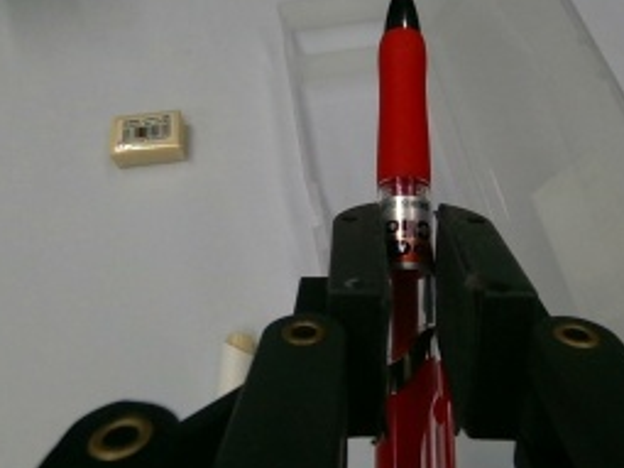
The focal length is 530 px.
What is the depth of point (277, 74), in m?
0.282
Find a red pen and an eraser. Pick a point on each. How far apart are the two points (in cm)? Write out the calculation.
Red pen: at (414, 447), depth ≈ 8.1 cm
Eraser: at (148, 135), depth ≈ 24.8 cm
Gap in the image plane ≈ 12.6 cm
Depth gap = 24.8 - 8.1 = 16.7 cm
Straight-line distance = √(gap in the image plane² + depth gap²) = √(12.6² + 16.7²) = 20.9 cm
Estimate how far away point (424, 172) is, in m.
0.094
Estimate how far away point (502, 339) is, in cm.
6.7
